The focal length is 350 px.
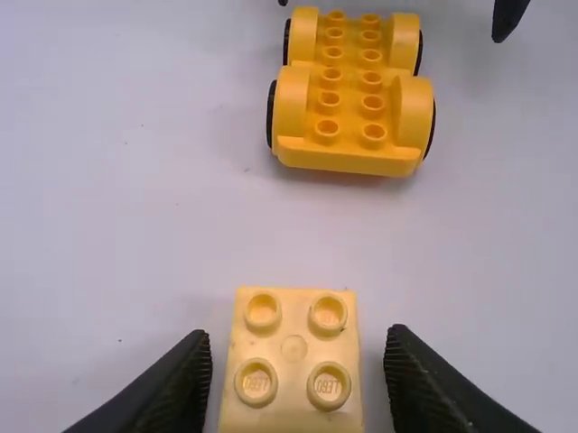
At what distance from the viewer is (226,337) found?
10.5 centimetres

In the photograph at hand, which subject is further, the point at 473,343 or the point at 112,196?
the point at 112,196

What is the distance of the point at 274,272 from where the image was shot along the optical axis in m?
0.117

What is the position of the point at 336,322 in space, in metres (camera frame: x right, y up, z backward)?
(0.010, -0.025, -0.087)

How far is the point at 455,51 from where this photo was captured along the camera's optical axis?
19.3 centimetres

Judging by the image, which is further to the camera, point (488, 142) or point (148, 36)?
point (148, 36)

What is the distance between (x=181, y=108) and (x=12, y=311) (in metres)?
0.102

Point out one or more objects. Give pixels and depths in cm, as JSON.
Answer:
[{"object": "pale yellow four-stud block", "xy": [294, 346], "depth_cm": 8.3}]

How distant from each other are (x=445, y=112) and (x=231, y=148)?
101 millimetres

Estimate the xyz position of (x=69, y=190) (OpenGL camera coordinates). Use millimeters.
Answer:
(-87, 11, -133)

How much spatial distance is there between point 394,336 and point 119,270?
3.48 inches

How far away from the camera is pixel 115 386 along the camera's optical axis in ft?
0.317

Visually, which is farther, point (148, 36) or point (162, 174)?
point (148, 36)

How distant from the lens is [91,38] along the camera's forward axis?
19.0cm

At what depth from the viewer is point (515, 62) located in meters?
0.189

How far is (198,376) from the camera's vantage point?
0.273ft

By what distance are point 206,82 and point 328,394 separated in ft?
0.495

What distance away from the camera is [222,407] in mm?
78
